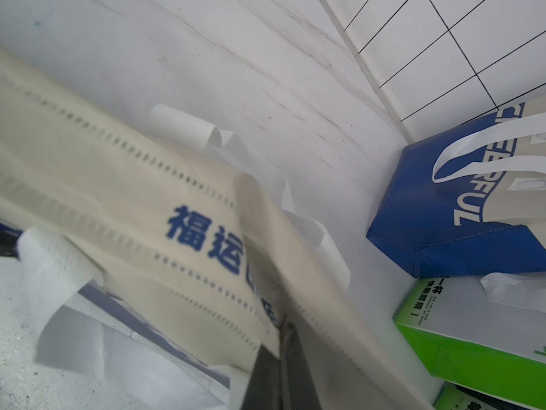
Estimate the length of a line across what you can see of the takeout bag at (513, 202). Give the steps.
Actual size: about 18.9 cm
Opposite edges: (494, 112), (529, 271)
Size in pixels = sqrt((529 - 494)^2 + (271 - 112)^2) = 163 px
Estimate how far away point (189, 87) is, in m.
0.382
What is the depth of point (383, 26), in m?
0.491
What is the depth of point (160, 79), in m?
0.369
